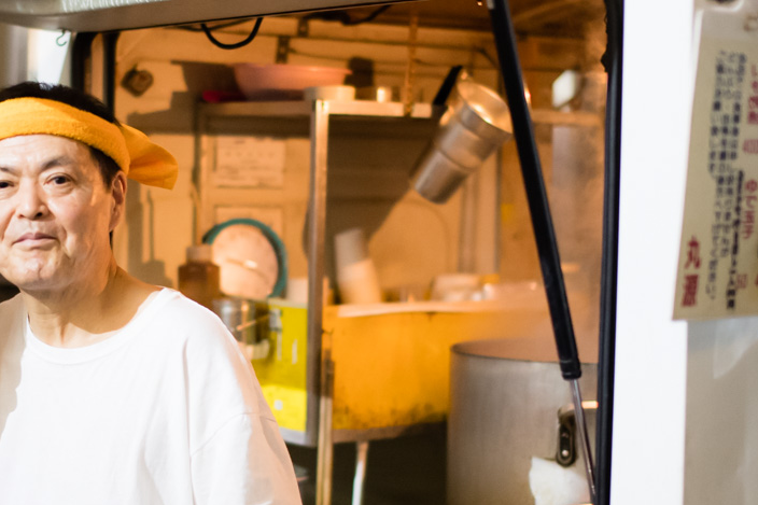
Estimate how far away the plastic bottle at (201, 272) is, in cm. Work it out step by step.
Endpoints: (208, 243), (208, 308)
Real span ≈ 18.7 cm
Span in the image = 308 - 243 = 65 px
Focal length ≈ 1100 px
Depth = focal length × real span / span in the image = 1100 × 18.7 / 65 = 316.5 cm
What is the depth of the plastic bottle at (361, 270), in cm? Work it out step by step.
Endpoints: (347, 229), (363, 303)
Real span ≈ 25.5 cm
Span in the image = √((363 - 347)² + (303 - 229)²) = 76 px
Depth = focal length × real span / span in the image = 1100 × 25.5 / 76 = 369.1 cm
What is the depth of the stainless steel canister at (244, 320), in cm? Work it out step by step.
Endpoints: (212, 310), (269, 310)
Real span ≈ 16.7 cm
Span in the image = 269 - 212 = 57 px
Depth = focal length × real span / span in the image = 1100 × 16.7 / 57 = 322.3 cm
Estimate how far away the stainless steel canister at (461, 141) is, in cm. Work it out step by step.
Endpoints: (492, 90), (436, 203)
Real span ≈ 36.3 cm
Span in the image = √((492 - 436)² + (203 - 90)²) = 126 px
Depth = focal length × real span / span in the image = 1100 × 36.3 / 126 = 316.9 cm
